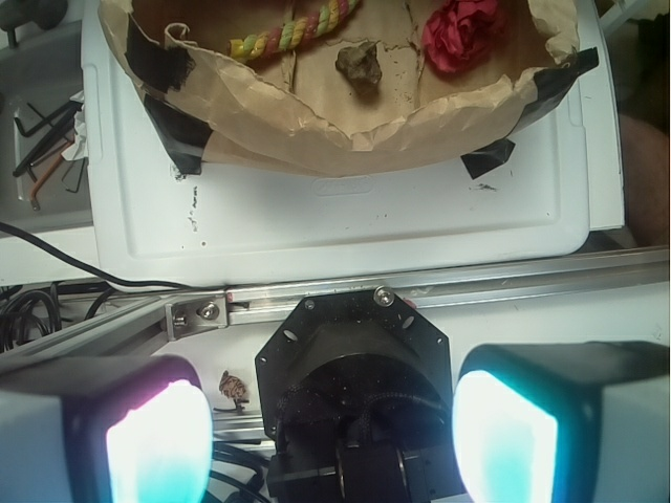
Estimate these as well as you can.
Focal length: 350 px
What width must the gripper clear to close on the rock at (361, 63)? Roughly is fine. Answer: 3 cm
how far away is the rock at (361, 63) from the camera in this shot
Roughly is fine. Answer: 25 cm
